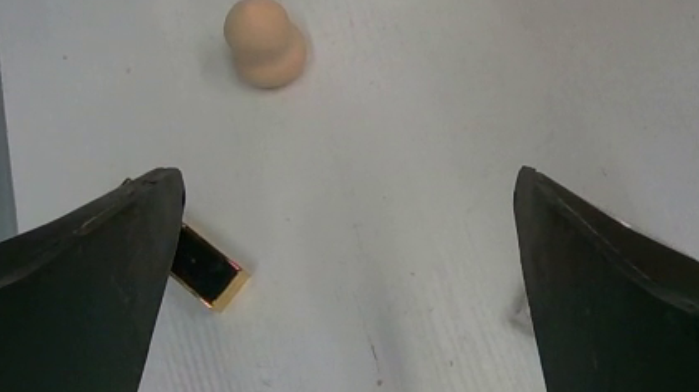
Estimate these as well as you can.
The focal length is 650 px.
Q: The case: how far in front of the fingers, along the direction the hand points in centimeters?
A: 5.0 centimetres
